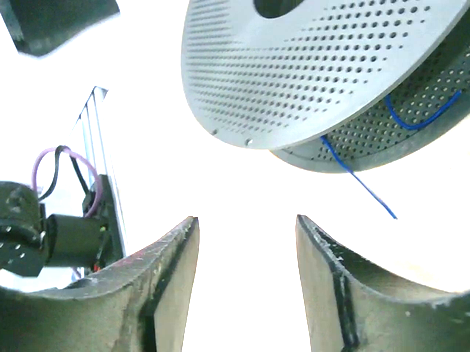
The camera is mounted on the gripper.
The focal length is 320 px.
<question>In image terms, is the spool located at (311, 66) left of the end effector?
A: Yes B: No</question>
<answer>B</answer>
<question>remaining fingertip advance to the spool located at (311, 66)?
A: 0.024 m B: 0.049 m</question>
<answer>B</answer>
